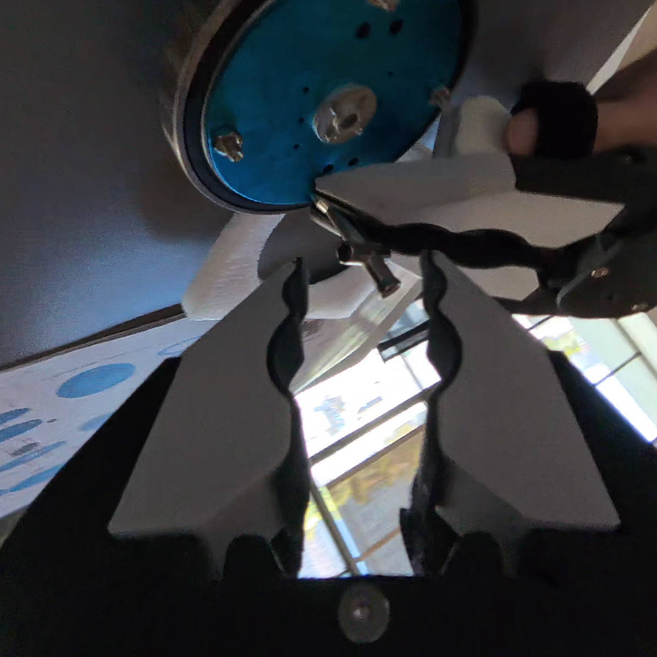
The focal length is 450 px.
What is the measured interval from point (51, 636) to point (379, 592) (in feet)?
0.13

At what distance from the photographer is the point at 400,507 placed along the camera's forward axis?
3.56m

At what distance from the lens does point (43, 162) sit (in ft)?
0.42

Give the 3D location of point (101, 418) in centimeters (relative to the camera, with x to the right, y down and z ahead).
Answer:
(-15.6, 6.1, 33.6)

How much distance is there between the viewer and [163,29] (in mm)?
109

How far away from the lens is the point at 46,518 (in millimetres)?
70

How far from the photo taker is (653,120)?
0.15 metres

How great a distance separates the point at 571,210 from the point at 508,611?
0.13 m

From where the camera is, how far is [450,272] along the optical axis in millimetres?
119

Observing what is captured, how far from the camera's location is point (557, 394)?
81 mm

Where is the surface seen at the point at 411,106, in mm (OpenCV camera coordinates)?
(28, -73, 140)

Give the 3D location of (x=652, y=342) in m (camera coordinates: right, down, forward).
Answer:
(3.086, 0.117, 3.936)

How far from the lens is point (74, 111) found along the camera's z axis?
0.391 ft

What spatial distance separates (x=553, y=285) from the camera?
0.593ft
